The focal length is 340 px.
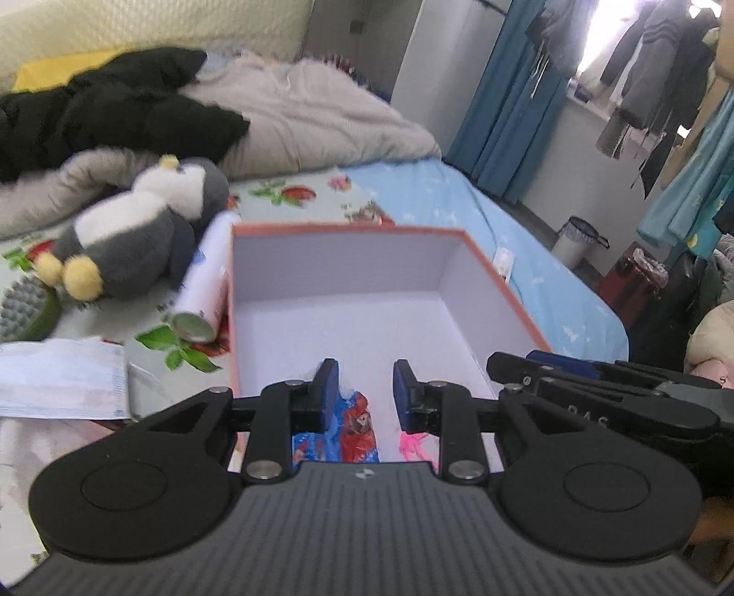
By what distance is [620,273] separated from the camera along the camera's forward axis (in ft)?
4.337

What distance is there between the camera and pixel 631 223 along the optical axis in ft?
5.371

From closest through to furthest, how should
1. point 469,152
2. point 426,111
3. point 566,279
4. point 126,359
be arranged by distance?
1. point 126,359
2. point 566,279
3. point 426,111
4. point 469,152

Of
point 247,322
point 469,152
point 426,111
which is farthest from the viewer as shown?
point 469,152

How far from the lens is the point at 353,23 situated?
167.0cm

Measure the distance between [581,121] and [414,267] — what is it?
2.075 metres

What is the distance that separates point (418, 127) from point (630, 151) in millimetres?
1522

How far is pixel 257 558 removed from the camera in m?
0.037

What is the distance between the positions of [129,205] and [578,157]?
7.700 ft

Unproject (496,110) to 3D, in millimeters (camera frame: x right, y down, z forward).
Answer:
(907, -1237, 2052)

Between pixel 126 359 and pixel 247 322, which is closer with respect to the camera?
pixel 126 359

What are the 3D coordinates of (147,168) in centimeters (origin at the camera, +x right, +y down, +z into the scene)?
(-38.2, -20.8, 48.5)

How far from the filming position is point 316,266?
422 millimetres

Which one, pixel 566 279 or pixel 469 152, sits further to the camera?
pixel 469 152

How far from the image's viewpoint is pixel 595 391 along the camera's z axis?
0.122 m

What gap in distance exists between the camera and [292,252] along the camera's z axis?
0.395 m

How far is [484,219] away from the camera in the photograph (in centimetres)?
77.7

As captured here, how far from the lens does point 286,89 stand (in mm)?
930

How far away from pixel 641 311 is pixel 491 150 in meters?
1.470

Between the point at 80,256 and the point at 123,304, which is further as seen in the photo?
the point at 123,304

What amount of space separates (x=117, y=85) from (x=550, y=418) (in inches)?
29.74

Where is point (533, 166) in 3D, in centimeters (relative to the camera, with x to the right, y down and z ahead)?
(113.7, -82.7, 204.0)

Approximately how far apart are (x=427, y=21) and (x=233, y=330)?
1.980 m
